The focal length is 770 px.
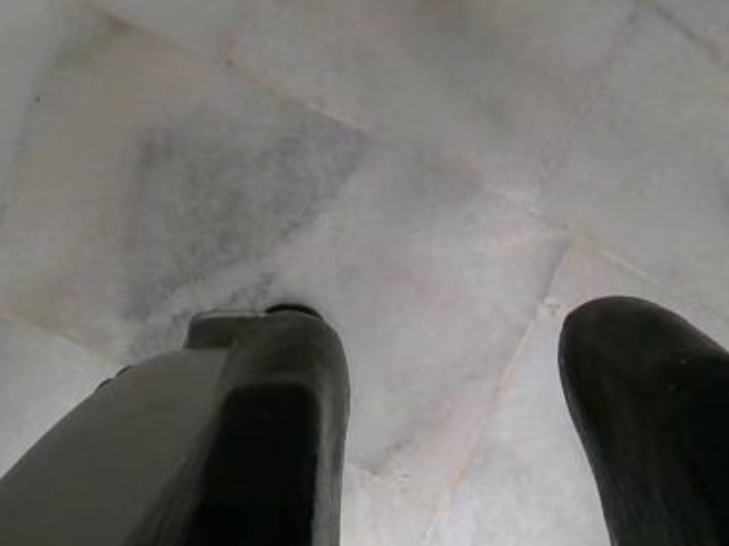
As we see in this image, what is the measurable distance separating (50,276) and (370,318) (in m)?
0.26

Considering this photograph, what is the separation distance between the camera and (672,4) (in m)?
0.63

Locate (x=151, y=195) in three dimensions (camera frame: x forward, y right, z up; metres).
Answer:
(0.622, -0.172, 0.063)

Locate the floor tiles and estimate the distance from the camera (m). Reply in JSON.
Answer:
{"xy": [379, 92], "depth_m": 0.624}

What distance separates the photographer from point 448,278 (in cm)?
62.9

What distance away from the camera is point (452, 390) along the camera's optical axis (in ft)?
2.07

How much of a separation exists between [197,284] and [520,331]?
267mm

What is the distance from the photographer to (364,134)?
62.4cm

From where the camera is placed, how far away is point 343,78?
622 millimetres

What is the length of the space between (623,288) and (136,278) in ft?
1.31

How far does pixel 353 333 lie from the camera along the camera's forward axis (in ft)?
2.06

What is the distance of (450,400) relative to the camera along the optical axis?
632 mm

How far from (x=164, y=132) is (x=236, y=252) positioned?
112mm

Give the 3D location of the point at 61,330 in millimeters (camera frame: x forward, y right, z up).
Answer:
(623, -246, -46)

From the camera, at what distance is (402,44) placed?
24.52 inches
